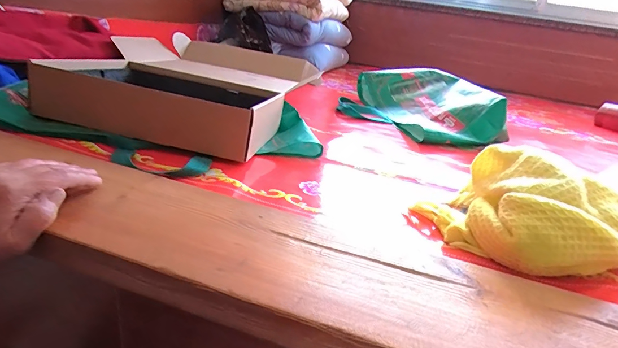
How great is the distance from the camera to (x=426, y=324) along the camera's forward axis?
0.922 feet

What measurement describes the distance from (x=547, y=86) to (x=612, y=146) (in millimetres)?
895

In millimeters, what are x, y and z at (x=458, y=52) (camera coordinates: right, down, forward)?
(768, -623, 1832)

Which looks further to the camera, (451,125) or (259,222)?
(451,125)

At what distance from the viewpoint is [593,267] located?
0.369 m

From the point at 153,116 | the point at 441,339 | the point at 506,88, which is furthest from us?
the point at 506,88

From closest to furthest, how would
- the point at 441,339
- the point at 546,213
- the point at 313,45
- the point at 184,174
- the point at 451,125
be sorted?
the point at 441,339, the point at 546,213, the point at 184,174, the point at 451,125, the point at 313,45

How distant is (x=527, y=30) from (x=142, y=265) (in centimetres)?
203.0

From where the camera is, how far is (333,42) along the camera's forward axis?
1625 millimetres

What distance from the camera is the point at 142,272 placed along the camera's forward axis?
29.0cm

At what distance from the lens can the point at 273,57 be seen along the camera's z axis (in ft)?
3.156

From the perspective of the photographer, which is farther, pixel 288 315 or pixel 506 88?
pixel 506 88

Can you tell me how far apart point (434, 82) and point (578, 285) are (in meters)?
0.891

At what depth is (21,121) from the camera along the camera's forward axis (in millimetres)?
496

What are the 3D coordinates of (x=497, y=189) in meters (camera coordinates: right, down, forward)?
(0.219, 0.018, 0.415)

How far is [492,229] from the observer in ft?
1.262

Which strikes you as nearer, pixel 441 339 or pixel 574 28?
pixel 441 339

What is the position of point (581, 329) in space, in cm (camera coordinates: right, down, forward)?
(22.7, 13.0, 29.9)

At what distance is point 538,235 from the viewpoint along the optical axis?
1.155 ft

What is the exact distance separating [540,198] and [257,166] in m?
0.389

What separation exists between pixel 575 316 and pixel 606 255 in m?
0.088

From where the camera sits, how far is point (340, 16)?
1.606 metres

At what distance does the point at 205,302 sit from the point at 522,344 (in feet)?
0.817
